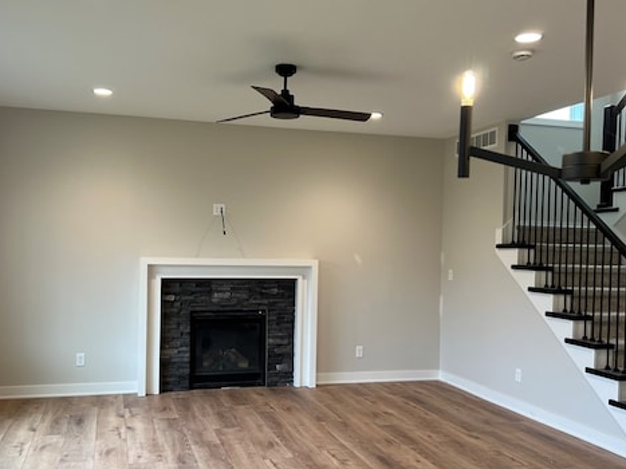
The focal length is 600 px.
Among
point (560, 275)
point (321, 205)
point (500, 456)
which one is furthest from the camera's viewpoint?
point (321, 205)

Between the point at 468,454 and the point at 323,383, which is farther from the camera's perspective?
the point at 323,383

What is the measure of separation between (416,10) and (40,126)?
3928 mm

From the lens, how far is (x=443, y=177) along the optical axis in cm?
681

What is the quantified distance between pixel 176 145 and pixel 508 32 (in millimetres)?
3520

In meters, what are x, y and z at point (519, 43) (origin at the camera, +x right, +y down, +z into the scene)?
(1.21, -1.12, 3.62)

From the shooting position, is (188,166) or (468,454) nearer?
(468,454)

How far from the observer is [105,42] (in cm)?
370

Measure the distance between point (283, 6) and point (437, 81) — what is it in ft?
5.59

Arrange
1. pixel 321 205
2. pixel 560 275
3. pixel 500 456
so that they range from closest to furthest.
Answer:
pixel 500 456
pixel 560 275
pixel 321 205

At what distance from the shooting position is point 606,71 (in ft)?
13.3

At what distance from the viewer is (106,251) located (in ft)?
18.9

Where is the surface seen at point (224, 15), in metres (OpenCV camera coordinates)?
(-0.47, -1.17, 3.26)

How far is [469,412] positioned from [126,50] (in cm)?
411

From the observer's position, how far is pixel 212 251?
606 centimetres

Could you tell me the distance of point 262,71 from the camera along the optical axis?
14.0 feet

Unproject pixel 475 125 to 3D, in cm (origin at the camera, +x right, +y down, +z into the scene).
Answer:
(163, -109, 615)

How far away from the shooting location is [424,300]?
6735 millimetres

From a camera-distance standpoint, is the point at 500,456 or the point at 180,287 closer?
the point at 500,456

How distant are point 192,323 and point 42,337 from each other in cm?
140

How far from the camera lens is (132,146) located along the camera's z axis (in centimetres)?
584

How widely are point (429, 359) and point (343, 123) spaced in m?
2.80

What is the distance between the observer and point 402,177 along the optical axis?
6689 millimetres
